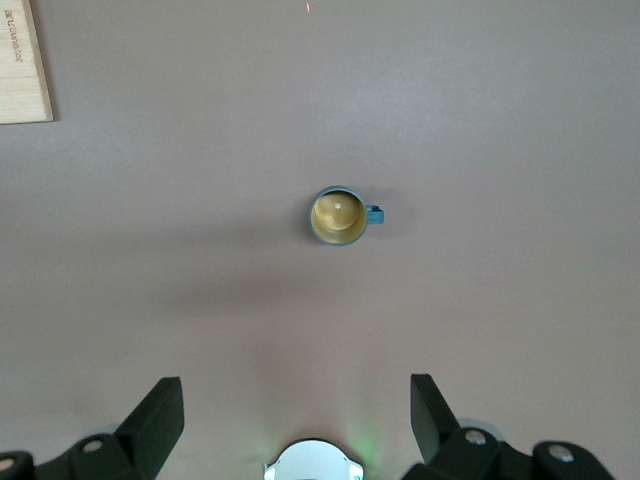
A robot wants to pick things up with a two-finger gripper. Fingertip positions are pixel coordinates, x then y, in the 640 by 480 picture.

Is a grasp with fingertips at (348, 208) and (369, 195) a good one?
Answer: Yes

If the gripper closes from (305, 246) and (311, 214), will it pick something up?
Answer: No

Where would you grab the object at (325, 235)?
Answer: [[351, 211], [388, 207]]

